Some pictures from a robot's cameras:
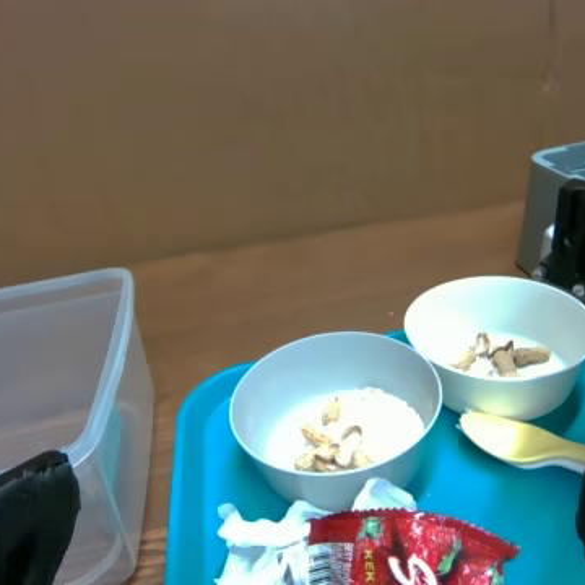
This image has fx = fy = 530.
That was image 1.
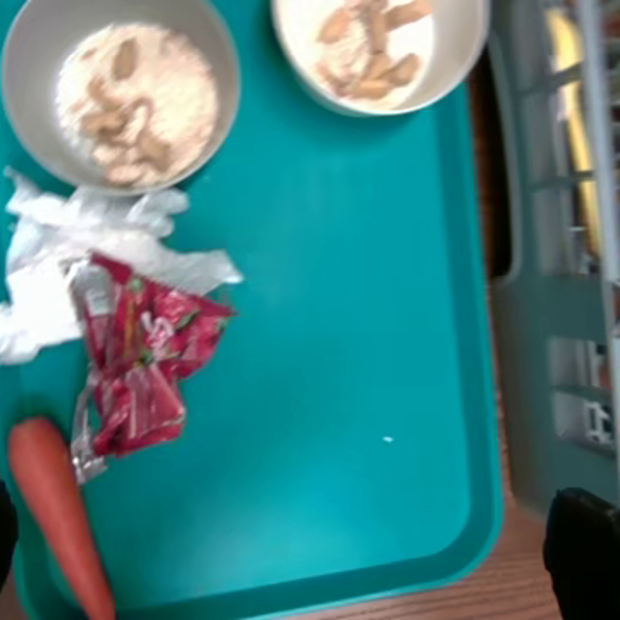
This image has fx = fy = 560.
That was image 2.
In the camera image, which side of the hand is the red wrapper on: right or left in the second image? Left.
